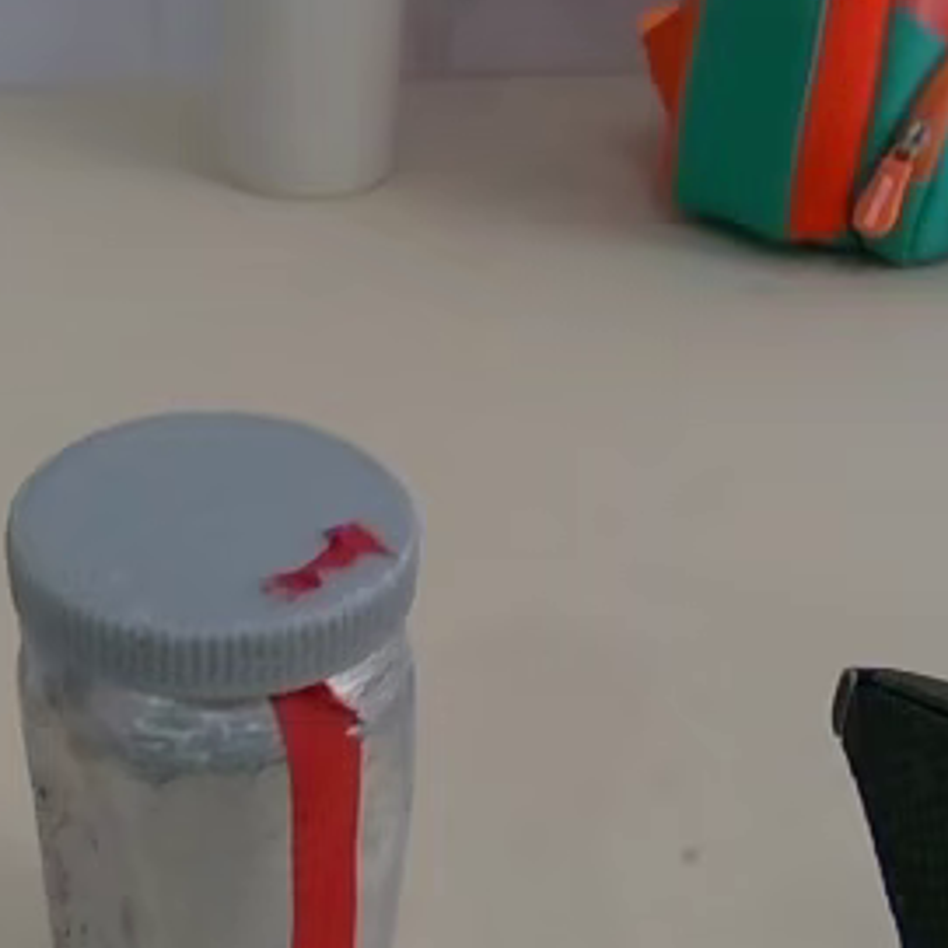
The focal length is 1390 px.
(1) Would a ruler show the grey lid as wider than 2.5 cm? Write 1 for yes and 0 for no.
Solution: 1
